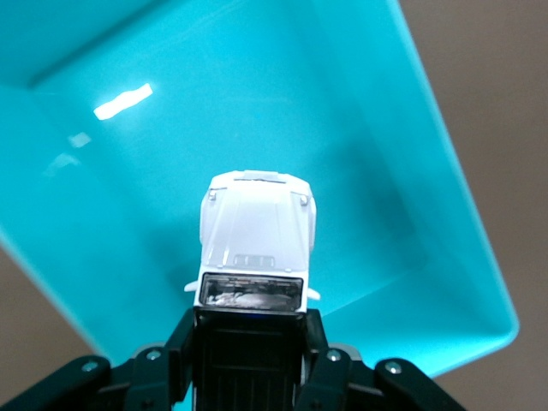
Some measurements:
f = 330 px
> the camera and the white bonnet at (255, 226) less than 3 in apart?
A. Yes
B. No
B.
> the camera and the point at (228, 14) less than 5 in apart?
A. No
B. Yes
A.
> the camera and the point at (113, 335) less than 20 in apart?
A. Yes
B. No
A.
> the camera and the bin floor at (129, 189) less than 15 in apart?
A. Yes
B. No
A.
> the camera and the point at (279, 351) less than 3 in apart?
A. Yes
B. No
B.
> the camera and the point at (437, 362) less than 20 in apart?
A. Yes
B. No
A.
